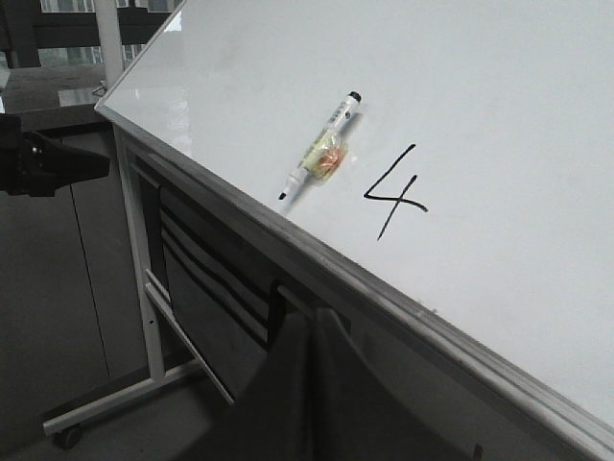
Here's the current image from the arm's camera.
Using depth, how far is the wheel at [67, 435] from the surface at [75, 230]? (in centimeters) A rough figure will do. 58 centimeters
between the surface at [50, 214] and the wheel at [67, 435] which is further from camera the wheel at [67, 435]
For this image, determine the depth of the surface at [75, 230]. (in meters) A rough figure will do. 1.07 meters
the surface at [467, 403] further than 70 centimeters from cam no
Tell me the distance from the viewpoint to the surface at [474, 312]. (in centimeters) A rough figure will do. 32 centimeters
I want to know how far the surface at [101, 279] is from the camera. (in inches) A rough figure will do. 45 inches
